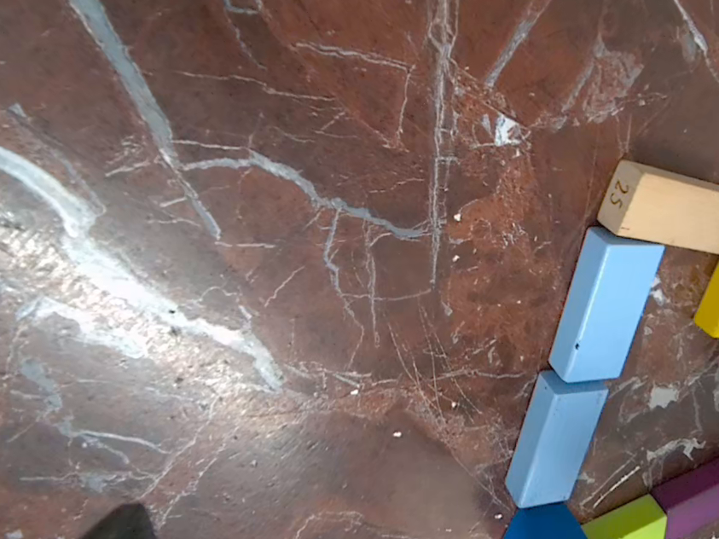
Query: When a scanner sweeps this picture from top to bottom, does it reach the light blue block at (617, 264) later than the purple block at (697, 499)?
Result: no
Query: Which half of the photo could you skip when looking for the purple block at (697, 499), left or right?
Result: left
